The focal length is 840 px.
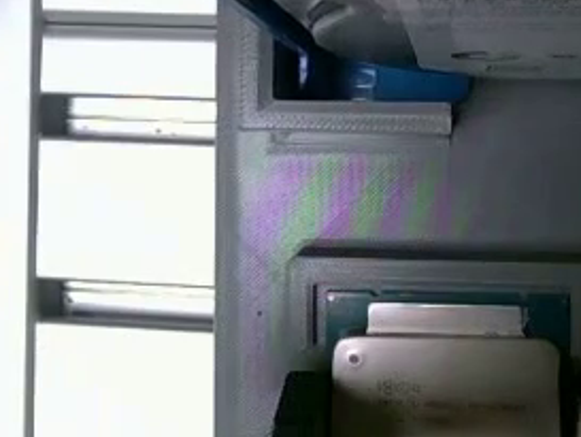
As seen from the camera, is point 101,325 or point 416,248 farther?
point 101,325

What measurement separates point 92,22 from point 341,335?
8.5 cm

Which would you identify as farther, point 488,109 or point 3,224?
point 3,224

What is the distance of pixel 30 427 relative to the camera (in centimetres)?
19.2

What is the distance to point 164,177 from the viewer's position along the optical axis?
0.181 meters

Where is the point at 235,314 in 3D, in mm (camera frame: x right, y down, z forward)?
(-11, 19, 172)

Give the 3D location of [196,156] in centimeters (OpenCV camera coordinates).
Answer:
(-1.9, -1.3, 17.9)

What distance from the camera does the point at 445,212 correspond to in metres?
0.162

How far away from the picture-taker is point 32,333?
191 mm

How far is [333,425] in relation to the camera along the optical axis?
153mm

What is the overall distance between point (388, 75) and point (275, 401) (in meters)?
0.068

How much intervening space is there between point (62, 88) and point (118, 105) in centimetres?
1.3

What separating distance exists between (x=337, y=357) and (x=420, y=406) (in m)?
0.017

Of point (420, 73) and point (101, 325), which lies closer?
point (420, 73)

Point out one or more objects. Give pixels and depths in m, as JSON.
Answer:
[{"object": "cpu", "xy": [445, 431], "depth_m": 0.149}]

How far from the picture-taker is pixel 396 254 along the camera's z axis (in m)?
0.164

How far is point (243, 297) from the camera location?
171mm

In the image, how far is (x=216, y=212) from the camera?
172mm
